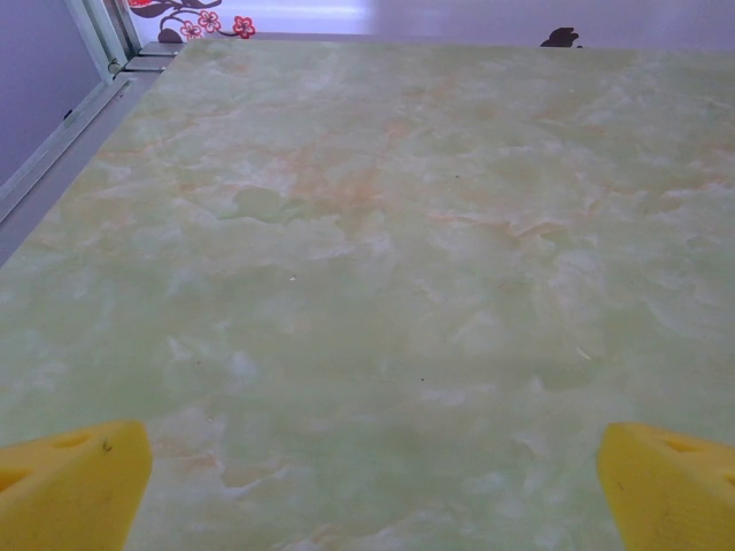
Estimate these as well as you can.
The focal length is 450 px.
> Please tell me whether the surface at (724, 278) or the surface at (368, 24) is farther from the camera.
surface at (368, 24)
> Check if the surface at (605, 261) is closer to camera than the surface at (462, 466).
No.
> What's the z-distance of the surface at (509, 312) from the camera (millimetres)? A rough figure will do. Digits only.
196
